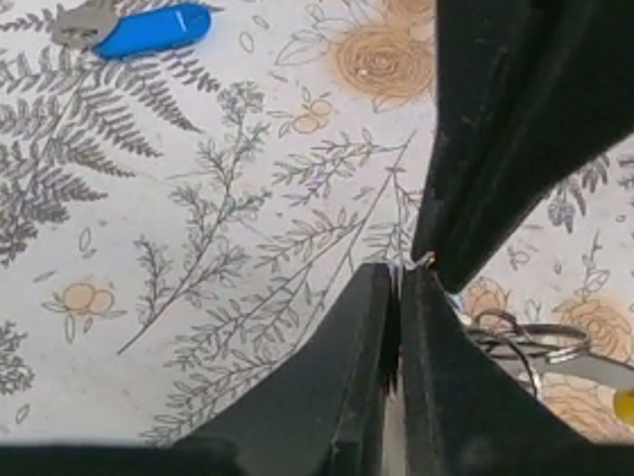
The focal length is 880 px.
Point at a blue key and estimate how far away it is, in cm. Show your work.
Position in the image: (173, 26)
Endpoints: (104, 42), (210, 18)
Size in the image = sqrt((210 - 104)^2 + (42 - 18)^2) = 109 px
Physical size ≈ 4.3 cm
Distance = focal length * physical size / size in the image = 880 * 4.3 / 109 = 34.7 cm
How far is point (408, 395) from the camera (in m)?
0.092
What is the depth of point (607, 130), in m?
0.110
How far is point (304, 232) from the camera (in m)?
0.310
